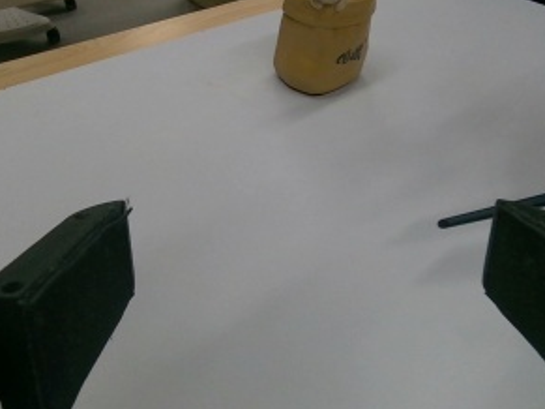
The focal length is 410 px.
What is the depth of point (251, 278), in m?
0.226
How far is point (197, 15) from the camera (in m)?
0.516
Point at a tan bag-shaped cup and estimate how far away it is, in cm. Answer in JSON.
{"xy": [323, 40], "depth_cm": 32.0}
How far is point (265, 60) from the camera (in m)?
0.399
